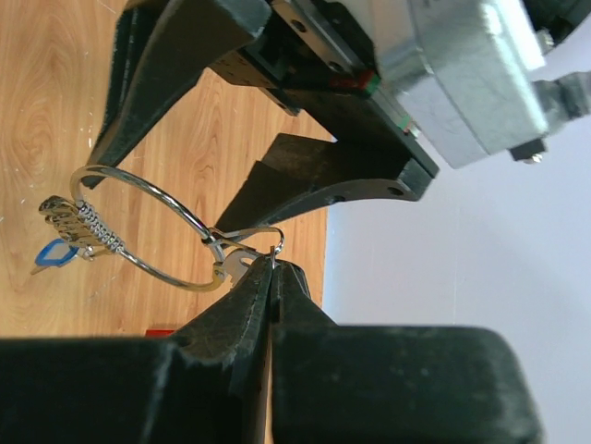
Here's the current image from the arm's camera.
Prompt: Quick one: depth of point 285,130?
Response: around 64.3 cm

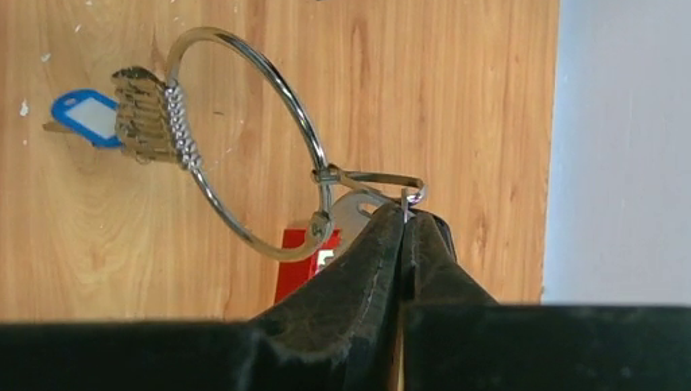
Prompt: Quick one: depth of point 4,252?
Response: around 29.6 cm

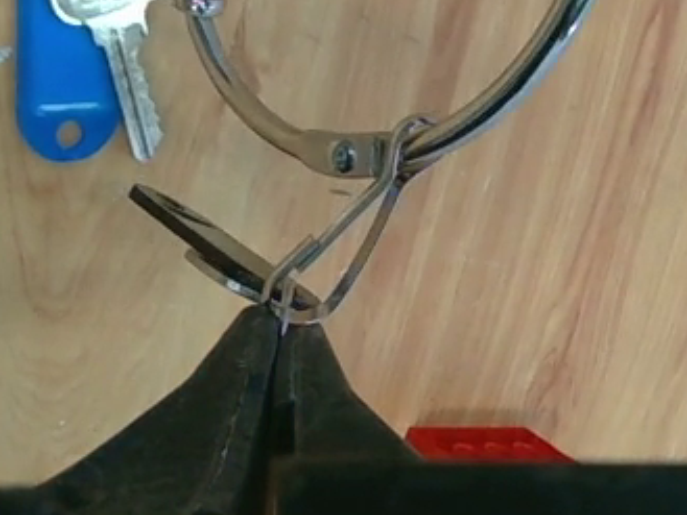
Prompt: Quick one: depth of point 608,418?
Response: around 37.6 cm

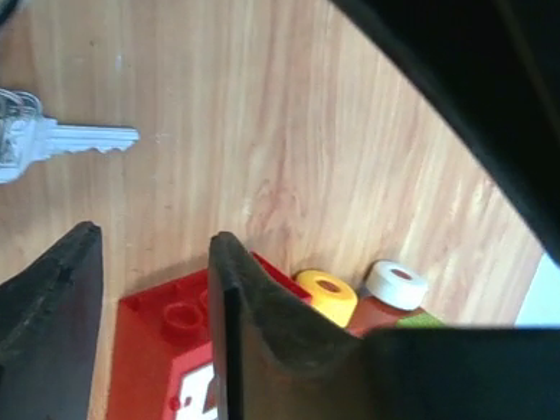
Prompt: Quick one: depth of point 52,23?
Response: around 13.9 cm

